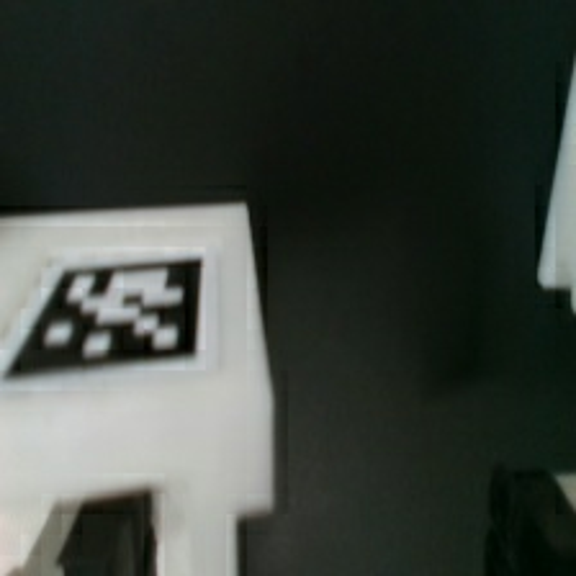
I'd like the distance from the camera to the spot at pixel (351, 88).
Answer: 0.080 m.
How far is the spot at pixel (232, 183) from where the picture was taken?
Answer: 0.080 m.
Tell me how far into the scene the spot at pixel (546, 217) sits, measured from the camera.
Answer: 0.093 m.
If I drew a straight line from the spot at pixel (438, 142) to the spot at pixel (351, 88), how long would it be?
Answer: 0.020 m.
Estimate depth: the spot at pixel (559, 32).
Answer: 0.085 m.
